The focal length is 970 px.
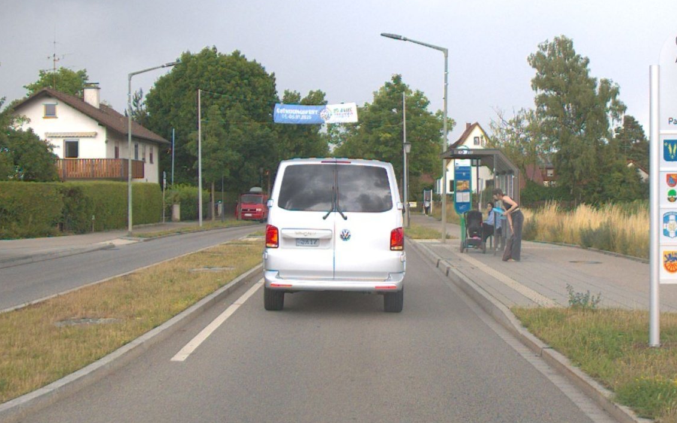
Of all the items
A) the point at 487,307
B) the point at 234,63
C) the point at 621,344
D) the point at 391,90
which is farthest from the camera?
the point at 234,63

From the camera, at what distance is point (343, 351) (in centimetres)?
957

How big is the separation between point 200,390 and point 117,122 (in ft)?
207

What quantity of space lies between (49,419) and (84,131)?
2397 inches

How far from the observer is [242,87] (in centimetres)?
7799

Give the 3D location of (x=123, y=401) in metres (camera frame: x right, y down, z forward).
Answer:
(-1.60, 1.35, 7.29)

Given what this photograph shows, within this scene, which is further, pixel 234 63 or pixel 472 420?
pixel 234 63

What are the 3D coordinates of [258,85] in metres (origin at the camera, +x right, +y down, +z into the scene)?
(-6.52, -9.76, 78.74)

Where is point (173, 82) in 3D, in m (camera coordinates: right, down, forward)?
(-13.58, -10.16, 80.16)

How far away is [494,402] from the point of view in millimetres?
7186

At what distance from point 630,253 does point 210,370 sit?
18552mm

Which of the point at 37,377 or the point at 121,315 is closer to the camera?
the point at 37,377

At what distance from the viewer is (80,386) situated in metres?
7.51

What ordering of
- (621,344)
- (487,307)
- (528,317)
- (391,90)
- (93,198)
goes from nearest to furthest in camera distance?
(621,344) < (528,317) < (487,307) < (93,198) < (391,90)

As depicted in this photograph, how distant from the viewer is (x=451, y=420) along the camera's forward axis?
6721 millimetres

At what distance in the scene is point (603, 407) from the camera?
23.2 ft

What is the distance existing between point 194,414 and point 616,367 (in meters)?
3.42

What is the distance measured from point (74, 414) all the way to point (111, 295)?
25.3 ft

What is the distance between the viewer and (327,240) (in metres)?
11.9

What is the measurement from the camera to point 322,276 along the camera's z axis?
38.9ft

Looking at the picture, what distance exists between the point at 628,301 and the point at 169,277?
329 inches

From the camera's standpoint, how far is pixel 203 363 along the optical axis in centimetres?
889

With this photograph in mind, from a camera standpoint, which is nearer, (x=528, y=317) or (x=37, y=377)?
(x=37, y=377)
